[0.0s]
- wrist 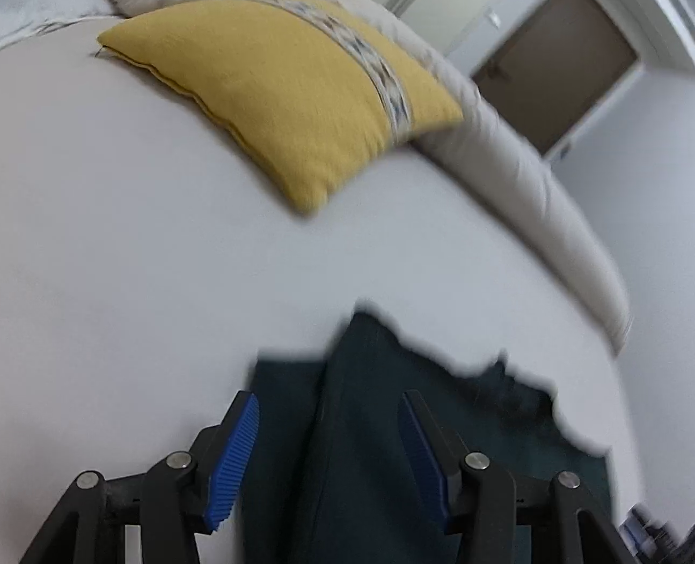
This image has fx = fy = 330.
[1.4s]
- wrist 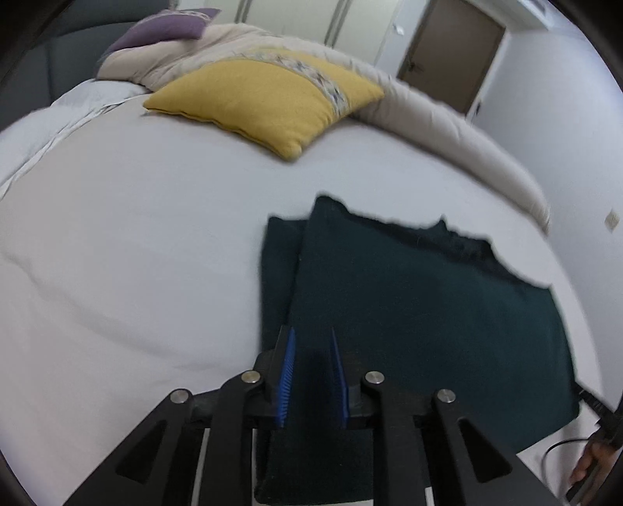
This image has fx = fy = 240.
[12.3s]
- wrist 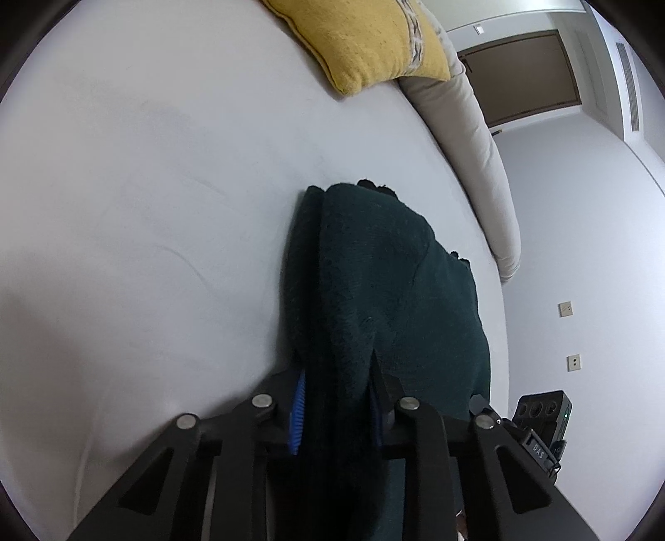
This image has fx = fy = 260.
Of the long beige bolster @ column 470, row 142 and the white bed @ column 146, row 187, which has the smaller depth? the white bed
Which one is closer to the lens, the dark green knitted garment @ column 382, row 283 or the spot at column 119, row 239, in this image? the spot at column 119, row 239
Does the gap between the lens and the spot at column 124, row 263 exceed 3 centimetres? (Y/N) Y
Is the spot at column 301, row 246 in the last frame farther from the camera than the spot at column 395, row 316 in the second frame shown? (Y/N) N
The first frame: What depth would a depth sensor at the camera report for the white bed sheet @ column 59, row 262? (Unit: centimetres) about 13.6 centimetres
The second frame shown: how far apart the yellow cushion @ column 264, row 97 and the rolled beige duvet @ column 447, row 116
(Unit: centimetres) about 52.0 centimetres
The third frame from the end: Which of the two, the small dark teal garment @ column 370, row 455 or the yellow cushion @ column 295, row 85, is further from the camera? the yellow cushion
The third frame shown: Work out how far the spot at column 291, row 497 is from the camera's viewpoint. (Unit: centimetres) about 8.2 centimetres
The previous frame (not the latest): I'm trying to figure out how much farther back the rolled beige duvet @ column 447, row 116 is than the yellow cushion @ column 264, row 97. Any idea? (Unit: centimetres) about 18.6 centimetres
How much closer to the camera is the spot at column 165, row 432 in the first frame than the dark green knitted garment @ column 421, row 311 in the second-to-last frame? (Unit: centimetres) 6.2 centimetres
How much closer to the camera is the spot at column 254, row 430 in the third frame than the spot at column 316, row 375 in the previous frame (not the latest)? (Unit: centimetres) 7.5 centimetres
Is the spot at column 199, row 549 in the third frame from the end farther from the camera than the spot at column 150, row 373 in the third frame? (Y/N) Y
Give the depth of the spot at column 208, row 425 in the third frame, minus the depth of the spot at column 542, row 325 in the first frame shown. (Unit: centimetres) -39.2 centimetres
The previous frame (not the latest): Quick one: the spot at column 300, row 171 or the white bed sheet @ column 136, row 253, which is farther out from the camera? the spot at column 300, row 171
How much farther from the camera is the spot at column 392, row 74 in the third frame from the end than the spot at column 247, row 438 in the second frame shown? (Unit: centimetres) 30.6 centimetres
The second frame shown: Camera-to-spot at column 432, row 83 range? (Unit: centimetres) about 170.8 centimetres
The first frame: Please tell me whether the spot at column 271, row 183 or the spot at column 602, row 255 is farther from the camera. the spot at column 602, row 255
